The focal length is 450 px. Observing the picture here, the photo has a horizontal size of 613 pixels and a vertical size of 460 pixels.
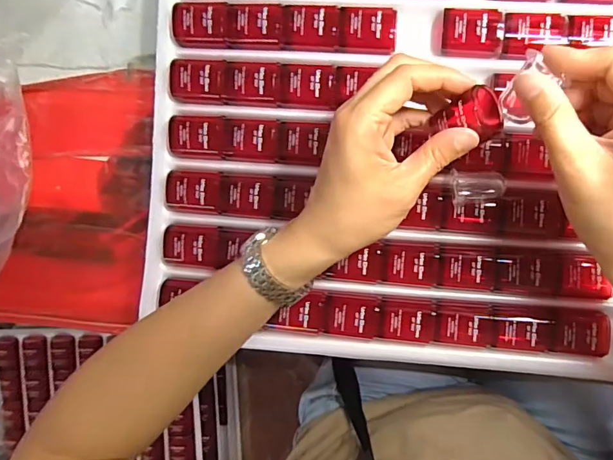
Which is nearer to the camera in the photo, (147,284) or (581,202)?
(581,202)

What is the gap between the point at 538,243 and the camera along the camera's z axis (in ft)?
0.94

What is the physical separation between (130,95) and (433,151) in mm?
281

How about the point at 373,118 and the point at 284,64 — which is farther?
the point at 284,64

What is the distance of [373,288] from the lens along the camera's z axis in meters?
0.32

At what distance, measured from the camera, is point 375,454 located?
36.1 centimetres

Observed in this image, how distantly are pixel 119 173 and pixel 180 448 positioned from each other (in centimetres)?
42.0

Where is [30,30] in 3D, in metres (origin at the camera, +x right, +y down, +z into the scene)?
(-0.195, -0.147, 0.369)

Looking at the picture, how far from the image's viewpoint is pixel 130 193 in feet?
1.36

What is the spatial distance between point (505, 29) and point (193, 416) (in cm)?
60.3

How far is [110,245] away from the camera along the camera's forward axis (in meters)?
0.42

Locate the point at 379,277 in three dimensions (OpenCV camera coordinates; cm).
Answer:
(5.4, 3.4, 31.7)

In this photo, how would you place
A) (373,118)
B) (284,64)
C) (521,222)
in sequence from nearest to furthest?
(373,118) < (521,222) < (284,64)

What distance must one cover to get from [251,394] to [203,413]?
9.4 cm

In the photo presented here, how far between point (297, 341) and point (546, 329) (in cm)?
17.8

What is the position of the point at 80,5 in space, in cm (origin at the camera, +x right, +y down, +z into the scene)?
(-18.0, -18.5, 40.6)

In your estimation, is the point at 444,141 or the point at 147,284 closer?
the point at 444,141

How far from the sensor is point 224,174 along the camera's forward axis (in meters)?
0.35

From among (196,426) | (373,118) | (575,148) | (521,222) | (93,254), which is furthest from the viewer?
(196,426)

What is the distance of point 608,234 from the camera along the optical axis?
0.19 m

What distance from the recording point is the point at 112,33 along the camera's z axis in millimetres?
406

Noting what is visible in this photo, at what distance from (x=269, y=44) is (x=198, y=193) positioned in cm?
12.0

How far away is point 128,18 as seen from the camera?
0.40 metres
